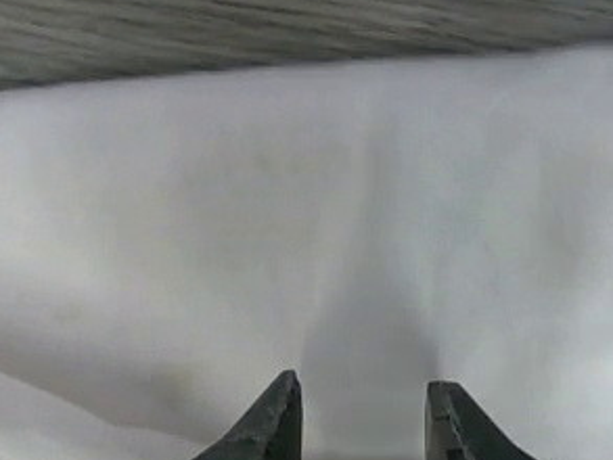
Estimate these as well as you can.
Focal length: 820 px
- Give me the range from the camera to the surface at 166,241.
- 15.0 cm
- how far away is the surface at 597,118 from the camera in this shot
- 13.9 cm
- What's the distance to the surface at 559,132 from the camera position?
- 14.0 cm
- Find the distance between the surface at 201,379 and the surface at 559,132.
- 8.0 cm
